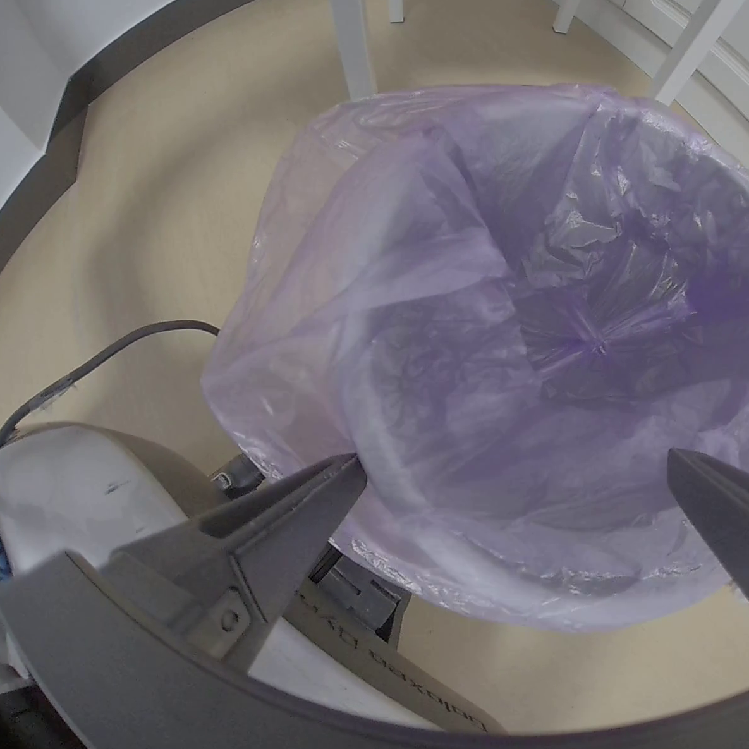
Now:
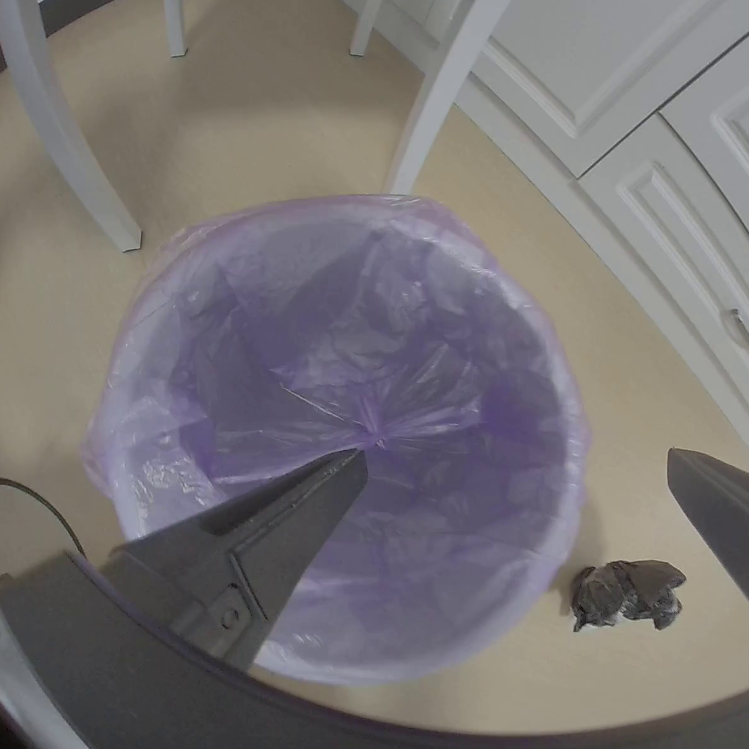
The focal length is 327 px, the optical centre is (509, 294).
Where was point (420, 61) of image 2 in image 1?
[618, 41]
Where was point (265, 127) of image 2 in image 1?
[495, 82]
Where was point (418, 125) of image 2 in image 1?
[673, 73]
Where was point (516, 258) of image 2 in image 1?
hidden
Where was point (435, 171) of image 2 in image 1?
hidden
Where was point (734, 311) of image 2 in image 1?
out of view
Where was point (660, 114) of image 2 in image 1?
out of view
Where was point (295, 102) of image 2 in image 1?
[517, 65]
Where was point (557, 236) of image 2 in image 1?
out of view
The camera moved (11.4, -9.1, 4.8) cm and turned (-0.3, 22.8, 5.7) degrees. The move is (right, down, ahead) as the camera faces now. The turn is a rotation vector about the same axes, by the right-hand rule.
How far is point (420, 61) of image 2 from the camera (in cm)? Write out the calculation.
In image 1: (618, 41)
Lens distortion: too large to triangulate
Depth by eye ≈ 54.5 cm
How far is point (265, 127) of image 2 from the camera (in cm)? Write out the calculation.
In image 1: (495, 82)
Lens distortion: too large to triangulate
Depth by eye ≈ 36.9 cm
